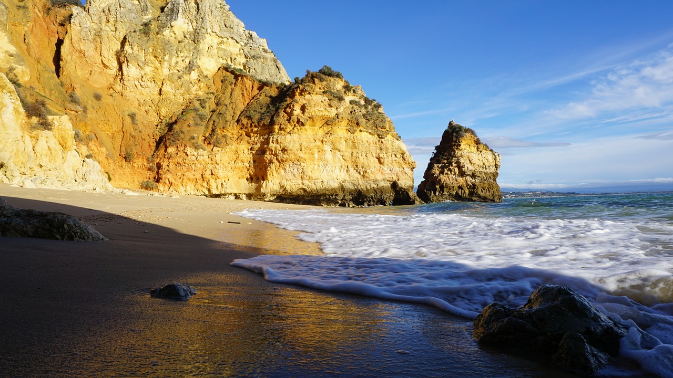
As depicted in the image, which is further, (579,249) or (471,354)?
(579,249)

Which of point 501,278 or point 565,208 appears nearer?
point 501,278

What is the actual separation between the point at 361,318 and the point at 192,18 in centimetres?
2881

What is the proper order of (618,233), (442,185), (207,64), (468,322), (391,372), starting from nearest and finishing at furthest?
(391,372), (468,322), (618,233), (207,64), (442,185)

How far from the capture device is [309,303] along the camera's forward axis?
7.50 feet

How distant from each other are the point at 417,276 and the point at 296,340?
5.72 ft

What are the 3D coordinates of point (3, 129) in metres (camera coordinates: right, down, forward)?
(-11.64, -2.09, 12.24)

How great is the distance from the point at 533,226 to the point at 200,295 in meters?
6.28

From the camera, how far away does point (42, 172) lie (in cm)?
1352

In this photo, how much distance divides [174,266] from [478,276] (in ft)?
8.87

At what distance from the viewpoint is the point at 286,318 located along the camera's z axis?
6.36 ft

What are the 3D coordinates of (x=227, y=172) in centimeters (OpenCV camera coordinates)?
(-727, -107, 2334)

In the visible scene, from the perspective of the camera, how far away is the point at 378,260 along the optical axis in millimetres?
3912

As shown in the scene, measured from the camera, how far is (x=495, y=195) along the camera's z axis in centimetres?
3278

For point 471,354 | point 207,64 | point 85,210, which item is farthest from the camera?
point 207,64

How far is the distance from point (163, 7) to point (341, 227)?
27.1 metres

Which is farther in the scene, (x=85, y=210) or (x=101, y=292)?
(x=85, y=210)

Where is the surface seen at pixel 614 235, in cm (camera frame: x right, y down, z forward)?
(405, 69, 511)

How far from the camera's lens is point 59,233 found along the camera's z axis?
12.0 feet

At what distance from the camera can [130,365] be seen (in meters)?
1.25

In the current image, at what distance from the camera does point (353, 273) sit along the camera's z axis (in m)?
3.28

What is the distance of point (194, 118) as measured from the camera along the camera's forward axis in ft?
79.8

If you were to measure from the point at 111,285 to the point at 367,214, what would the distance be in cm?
1045
